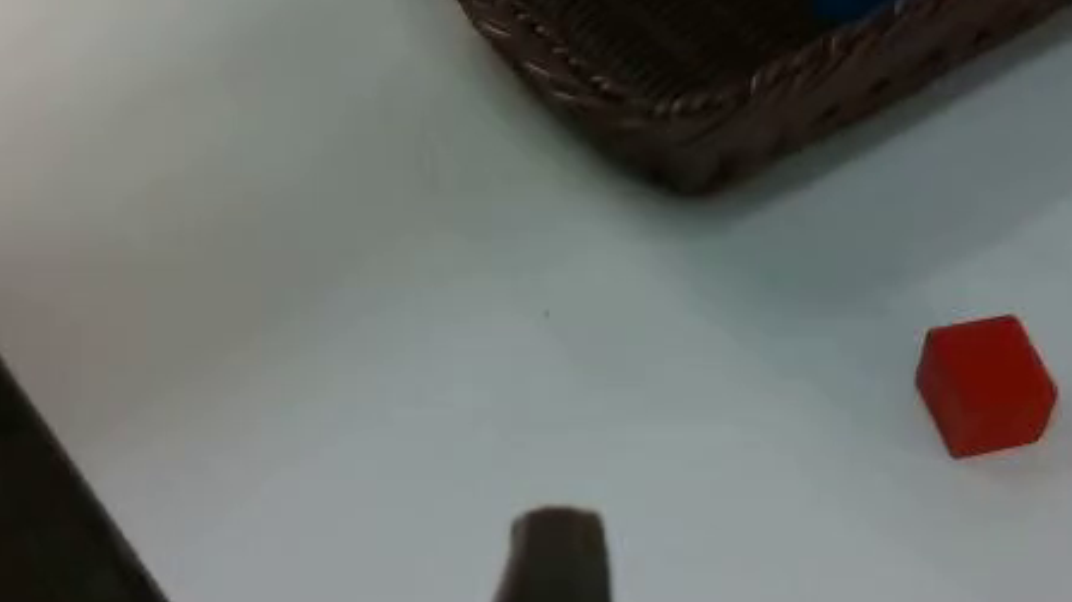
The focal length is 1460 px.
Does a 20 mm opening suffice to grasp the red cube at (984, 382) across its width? No
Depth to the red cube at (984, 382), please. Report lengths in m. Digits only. 0.432
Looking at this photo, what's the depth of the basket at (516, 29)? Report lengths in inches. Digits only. 19.4
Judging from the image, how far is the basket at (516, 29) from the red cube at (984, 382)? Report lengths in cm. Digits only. 18.7
